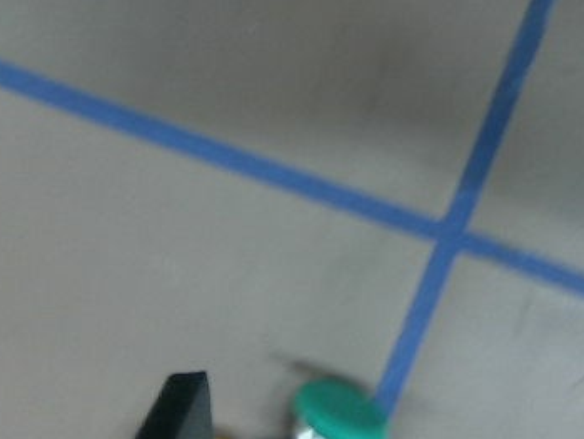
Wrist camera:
What's the lateral misalignment of the green-capped button at (339, 413) relative to the jaws, in m?
Answer: left by 0.029
Along the gripper's forward direction, how far do the fingertips have left to the green-capped button at (339, 413), in m?
Answer: 0.124
In the gripper's camera frame: up or down to point at the green-capped button at (339, 413)?
Answer: down
